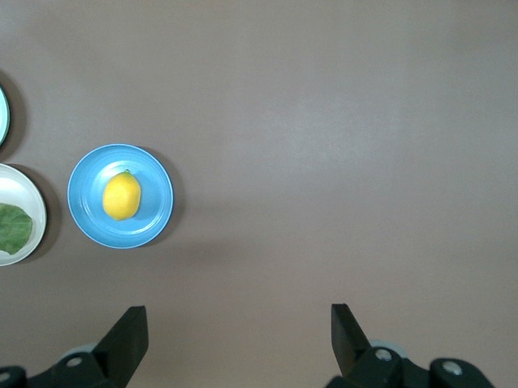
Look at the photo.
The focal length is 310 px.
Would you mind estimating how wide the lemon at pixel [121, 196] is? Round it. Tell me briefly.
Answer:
My estimate is 6 cm.
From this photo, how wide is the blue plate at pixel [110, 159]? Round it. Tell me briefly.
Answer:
20 cm wide.
